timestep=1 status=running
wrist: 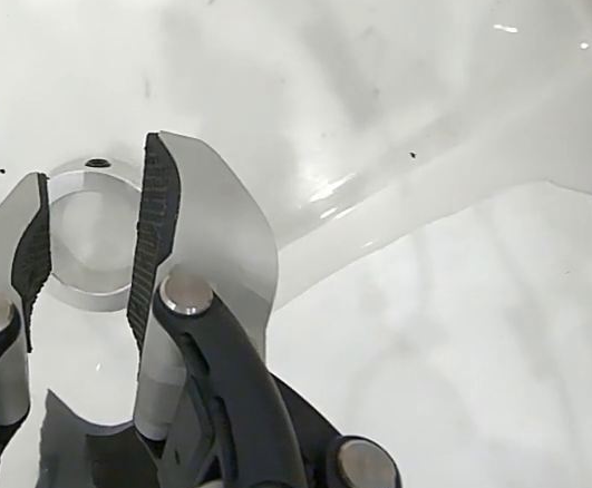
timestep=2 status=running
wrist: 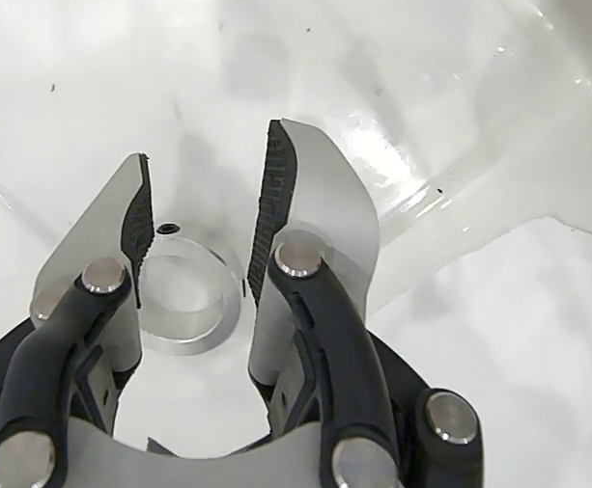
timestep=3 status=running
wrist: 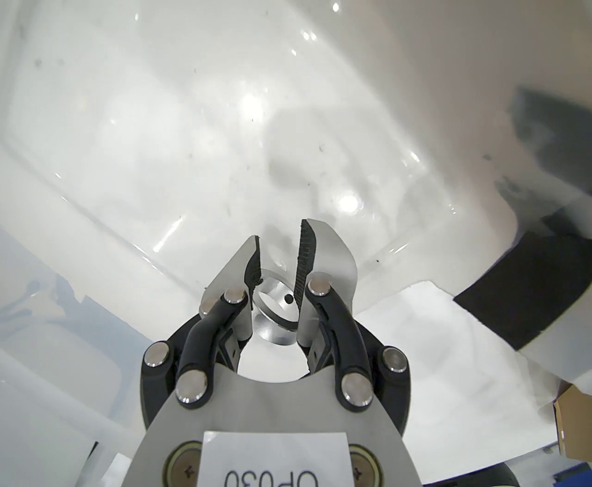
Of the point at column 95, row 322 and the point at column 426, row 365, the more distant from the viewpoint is the point at column 95, row 322.
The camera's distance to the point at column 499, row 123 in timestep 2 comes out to 15.4 centimetres.
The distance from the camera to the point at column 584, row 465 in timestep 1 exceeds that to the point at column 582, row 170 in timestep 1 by 4.9 centimetres.
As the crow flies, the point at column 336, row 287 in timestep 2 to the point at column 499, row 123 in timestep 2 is 9.7 centimetres.
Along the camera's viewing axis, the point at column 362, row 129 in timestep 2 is 15.4 centimetres out.
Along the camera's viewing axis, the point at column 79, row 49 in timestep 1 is 15.0 centimetres out.
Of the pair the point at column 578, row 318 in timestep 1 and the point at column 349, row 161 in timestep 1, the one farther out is the point at column 578, row 318 in timestep 1.
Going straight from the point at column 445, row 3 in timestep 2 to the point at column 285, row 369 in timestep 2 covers 11.2 centimetres.
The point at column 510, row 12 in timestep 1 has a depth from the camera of 15.9 centimetres.
